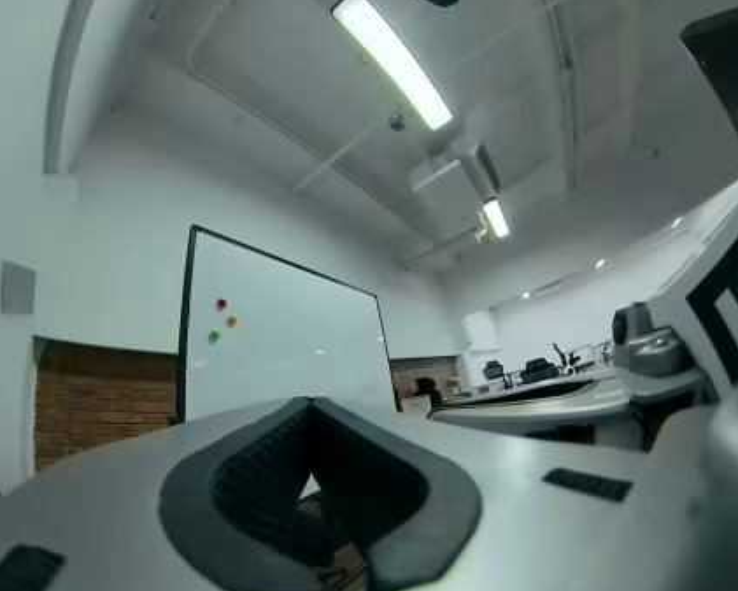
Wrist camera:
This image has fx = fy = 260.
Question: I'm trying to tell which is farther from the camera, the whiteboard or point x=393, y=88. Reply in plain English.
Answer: Of the whiteboard and point x=393, y=88, the one farther from the camera is point x=393, y=88.

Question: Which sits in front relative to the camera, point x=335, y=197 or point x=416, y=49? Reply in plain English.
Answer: Depth-wise, of point x=335, y=197 and point x=416, y=49, the nearer is point x=416, y=49.

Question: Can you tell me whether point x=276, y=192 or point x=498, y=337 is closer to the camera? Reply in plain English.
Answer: Weighing point x=276, y=192 against point x=498, y=337 for camera distance, the nearer is point x=276, y=192.

